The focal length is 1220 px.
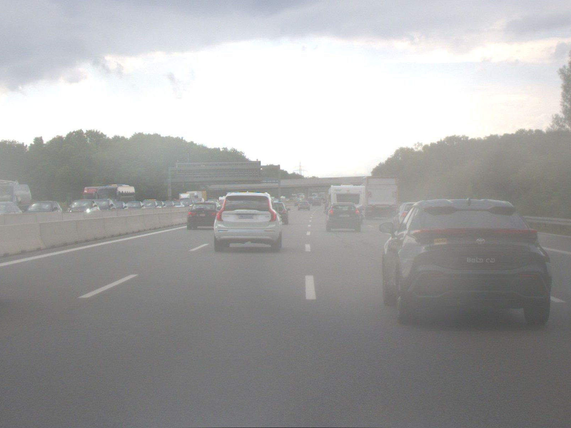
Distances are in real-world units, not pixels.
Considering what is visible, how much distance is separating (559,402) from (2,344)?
243 inches

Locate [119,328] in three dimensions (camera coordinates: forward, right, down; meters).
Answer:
(14.99, -2.03, 1.39)

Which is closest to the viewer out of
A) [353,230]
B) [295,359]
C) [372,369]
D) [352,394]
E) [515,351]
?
[352,394]

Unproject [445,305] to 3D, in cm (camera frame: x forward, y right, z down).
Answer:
(1304, 171, 97)

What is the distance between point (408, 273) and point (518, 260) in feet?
3.85

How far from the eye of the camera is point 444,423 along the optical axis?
843 centimetres

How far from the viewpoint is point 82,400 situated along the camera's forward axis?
933 centimetres

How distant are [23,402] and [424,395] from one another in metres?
3.13

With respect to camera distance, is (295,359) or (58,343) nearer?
(295,359)

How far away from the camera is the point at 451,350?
12.9 meters

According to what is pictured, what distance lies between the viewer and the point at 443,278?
43.0 feet

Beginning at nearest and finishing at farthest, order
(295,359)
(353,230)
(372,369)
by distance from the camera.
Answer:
(372,369) < (295,359) < (353,230)

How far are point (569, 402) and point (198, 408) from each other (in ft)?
9.36

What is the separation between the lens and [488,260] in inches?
514

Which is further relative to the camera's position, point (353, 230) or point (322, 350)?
point (353, 230)

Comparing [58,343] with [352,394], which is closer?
[352,394]

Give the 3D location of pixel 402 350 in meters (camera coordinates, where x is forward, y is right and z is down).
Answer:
(12.83, 1.23, 1.42)

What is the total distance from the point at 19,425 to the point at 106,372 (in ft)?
8.68

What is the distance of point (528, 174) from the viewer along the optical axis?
1299cm

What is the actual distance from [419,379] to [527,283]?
2.95m

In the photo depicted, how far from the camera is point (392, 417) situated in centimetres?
886

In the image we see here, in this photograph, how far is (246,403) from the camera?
928 centimetres

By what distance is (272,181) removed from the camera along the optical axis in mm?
33861
